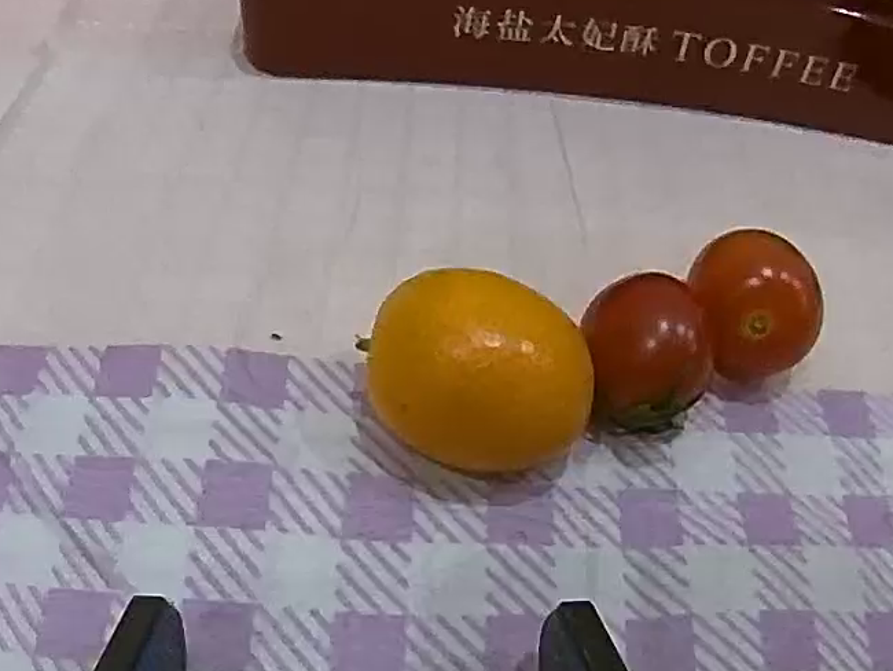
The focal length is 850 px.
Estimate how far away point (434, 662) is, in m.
0.133
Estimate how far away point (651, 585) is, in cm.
14.0
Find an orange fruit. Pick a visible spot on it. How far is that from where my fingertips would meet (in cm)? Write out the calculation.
Where the fingertips would meet: pixel (355, 614), depth ~ 13.1 cm
Orange fruit: pixel (478, 367), depth ~ 13.5 cm
Forward = object depth - fingertip depth = 13.5 - 13.1 = 0.4 cm
Right of the fingertips ~ 2.0 cm
Down from the fingertips ~ -3.9 cm
Total distance = sqrt(forward**2 + right**2 + down**2) = sqrt(0.4**2 + 2.0**2 + (-3.9)**2) = 4.4 cm
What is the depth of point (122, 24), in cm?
24.2
